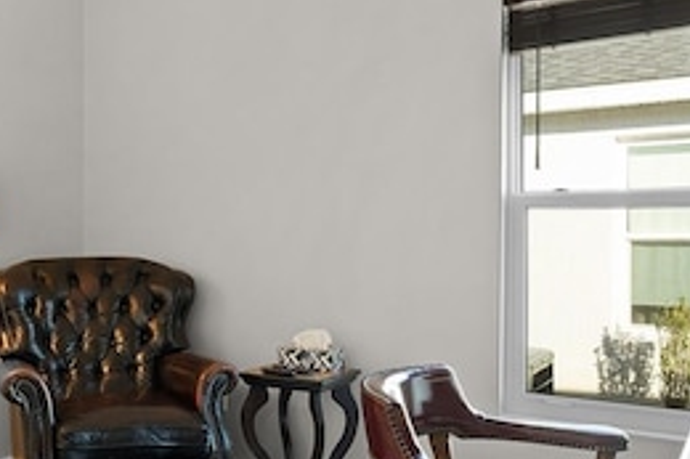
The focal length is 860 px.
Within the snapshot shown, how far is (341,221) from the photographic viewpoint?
12.3 feet

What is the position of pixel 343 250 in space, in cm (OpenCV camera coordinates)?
(-3, 9, 375)

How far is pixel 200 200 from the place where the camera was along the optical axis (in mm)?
4060

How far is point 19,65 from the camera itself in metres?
3.97

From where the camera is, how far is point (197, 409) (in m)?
3.29

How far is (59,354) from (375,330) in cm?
134

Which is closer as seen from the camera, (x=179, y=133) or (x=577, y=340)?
(x=577, y=340)

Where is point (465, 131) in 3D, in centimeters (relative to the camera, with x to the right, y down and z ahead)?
(44, -38, 353)

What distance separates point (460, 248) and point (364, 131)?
624 millimetres

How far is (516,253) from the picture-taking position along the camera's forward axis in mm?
3495

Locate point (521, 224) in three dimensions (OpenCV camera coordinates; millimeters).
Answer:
(632, -17, 3495)

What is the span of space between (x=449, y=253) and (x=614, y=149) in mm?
680

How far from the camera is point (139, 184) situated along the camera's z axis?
4213 mm

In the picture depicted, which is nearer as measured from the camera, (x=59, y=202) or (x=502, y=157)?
(x=502, y=157)

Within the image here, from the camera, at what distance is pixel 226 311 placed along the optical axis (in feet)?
13.2

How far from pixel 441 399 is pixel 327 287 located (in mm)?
1774

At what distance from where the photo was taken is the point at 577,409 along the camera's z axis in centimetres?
339

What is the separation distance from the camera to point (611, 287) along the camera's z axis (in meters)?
3.40

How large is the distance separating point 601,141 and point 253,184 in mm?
1419

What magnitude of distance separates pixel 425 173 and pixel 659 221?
2.71 ft
